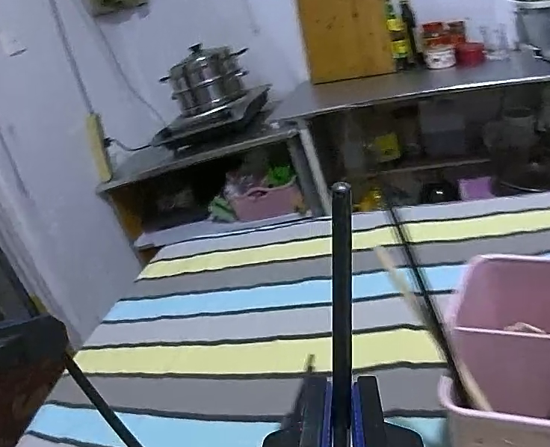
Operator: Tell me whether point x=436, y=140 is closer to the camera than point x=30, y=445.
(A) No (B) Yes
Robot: A
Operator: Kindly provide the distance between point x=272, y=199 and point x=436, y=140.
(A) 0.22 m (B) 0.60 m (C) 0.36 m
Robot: B
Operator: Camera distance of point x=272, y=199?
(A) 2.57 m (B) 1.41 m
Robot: B
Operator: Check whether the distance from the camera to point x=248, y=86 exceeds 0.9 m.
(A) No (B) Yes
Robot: B
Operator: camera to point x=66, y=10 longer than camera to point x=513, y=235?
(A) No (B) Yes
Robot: B
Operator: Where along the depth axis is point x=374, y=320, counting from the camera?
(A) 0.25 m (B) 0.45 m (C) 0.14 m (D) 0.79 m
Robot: B
